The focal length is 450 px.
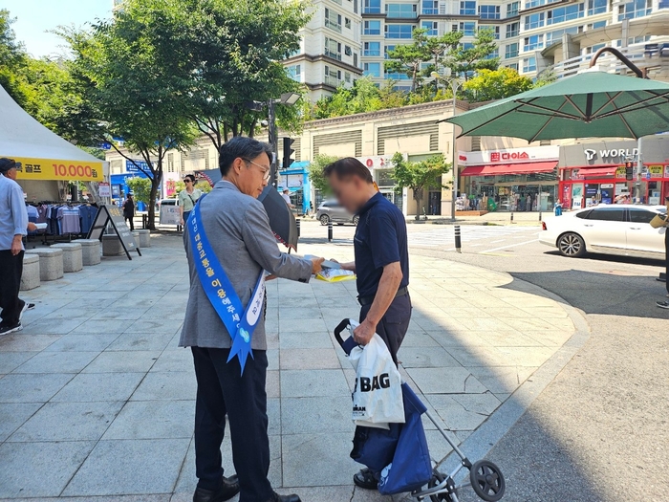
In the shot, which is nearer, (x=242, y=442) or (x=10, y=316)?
(x=242, y=442)

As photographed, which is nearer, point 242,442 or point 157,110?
point 242,442

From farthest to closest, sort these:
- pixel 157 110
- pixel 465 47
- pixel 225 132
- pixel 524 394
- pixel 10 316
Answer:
pixel 465 47, pixel 225 132, pixel 157 110, pixel 10 316, pixel 524 394

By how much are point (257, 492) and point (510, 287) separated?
7487mm

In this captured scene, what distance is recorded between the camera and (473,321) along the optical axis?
6.25 m

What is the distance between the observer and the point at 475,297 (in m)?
7.74

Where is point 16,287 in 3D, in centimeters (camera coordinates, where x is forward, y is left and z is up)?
(533, 373, -43)

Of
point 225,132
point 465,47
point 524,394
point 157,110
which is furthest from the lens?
point 465,47

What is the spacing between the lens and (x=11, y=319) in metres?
5.38

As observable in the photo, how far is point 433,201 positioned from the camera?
129 feet

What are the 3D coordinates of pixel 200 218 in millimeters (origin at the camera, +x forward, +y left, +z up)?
(2186, 646, 156)

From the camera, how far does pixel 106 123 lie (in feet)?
64.1

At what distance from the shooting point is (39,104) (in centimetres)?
1956

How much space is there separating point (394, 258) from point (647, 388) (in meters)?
3.24

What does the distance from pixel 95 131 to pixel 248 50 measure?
818 centimetres

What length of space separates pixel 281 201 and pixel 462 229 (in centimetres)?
2386

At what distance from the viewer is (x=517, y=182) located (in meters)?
36.7

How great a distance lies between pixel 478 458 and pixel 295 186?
4251 cm

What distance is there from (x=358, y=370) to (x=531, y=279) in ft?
27.1

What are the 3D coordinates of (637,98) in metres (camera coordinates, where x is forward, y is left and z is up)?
(8.32, -5.56, 2.78)

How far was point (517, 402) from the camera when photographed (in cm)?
375

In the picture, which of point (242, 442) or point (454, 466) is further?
point (454, 466)

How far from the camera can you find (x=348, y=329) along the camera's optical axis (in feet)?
8.63
